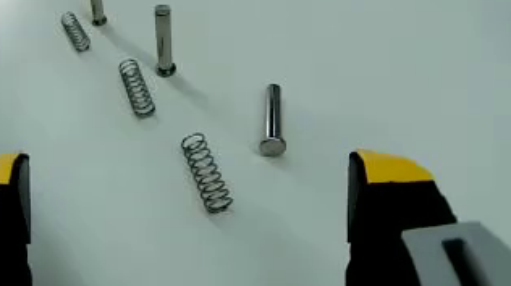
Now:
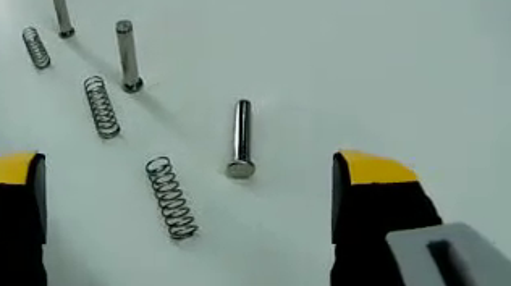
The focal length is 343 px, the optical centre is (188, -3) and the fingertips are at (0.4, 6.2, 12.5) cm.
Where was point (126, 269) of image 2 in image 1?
[159, 242]
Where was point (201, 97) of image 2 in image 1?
[232, 82]
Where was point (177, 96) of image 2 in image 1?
[208, 81]
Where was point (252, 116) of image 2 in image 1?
[282, 99]
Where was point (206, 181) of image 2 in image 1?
[239, 158]
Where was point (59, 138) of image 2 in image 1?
[94, 118]
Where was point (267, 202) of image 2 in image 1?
[296, 180]
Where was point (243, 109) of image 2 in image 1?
[273, 92]
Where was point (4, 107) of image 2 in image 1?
[39, 88]
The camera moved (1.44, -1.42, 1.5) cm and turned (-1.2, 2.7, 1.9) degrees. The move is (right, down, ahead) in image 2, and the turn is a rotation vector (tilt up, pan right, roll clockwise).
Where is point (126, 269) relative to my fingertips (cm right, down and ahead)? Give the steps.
Match in image 1: (159, 242)
Lens distortion: too large to triangulate
Depth ≈ 13.2 cm
Right of the camera ≈ -3.2 cm
Down from the camera ≈ 13.9 cm
Offset = (right, down, depth) - fingertips = (-3.2, 13.9, 13.2) - (0.4, 6.2, 12.5) = (-3.6, 7.7, 0.7) cm
Would closing now pinch that exact spot? no
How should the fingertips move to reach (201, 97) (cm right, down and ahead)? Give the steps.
Match in image 1: (232, 82)
Lens distortion: small
With the camera's turn undone = (232, 82) rotated by (1.2, -2.7, -1.9) degrees = (218, 73)
Disparity in y = 73 - 97 = -24 px
Pixels from centre = 73 - (-3) = 76 px
Depth = (focal length · move down - pixels from centre · move ahead) / disparity = (343 · (-1.42) - 76 · 1.5) / (-24) = (-487.06 - 114) / (-24) = -601.06 / (-24) = 25.0 cm
Right of the camera ≈ 0.9 cm
Down from the camera ≈ 7.5 cm
Offset = (right, down, depth) - fingertips = (0.9, 7.5, 25.0) - (0.4, 6.2, 12.5) = (0.5, 1.3, 12.5) cm
Would closing now pinch that exact spot? no
